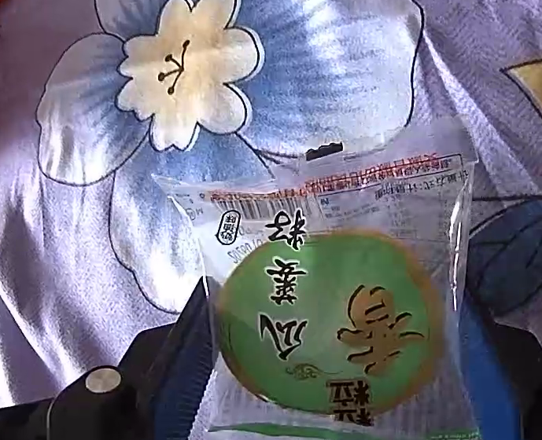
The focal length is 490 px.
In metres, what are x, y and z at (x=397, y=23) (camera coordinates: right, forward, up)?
(0.037, 0.134, 0.059)

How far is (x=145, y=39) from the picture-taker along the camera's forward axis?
18.3cm

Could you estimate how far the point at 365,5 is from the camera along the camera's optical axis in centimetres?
13.9

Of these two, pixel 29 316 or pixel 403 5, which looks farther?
pixel 29 316

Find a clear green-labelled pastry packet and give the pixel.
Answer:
(334, 298)

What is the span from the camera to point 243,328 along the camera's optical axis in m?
0.10

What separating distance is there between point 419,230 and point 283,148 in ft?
0.22

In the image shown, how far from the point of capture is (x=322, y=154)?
5.76 inches

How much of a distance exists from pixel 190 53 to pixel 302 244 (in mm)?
105

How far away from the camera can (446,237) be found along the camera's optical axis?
9.8 cm

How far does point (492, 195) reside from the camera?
12.2 centimetres

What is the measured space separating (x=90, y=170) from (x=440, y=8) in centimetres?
14.7

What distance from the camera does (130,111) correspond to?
0.602ft

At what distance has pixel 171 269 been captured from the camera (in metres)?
0.17

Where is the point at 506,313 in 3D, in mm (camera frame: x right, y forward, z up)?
(63, 120, -27)

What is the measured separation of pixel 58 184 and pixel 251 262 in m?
0.13

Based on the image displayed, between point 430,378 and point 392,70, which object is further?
point 392,70

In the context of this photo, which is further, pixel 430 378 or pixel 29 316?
pixel 29 316
